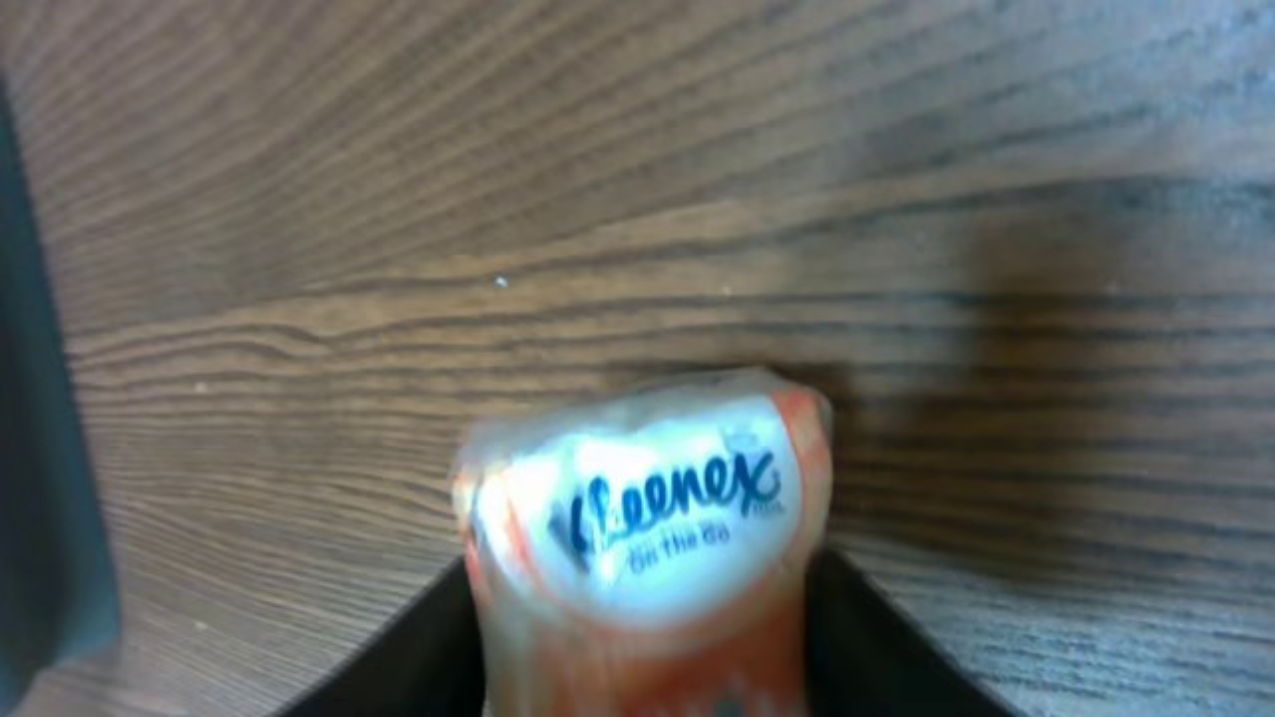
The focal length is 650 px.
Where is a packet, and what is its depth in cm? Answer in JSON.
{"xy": [640, 498], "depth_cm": 7.7}
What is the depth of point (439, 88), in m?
0.144
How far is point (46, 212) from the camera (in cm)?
26.5
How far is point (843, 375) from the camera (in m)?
0.108
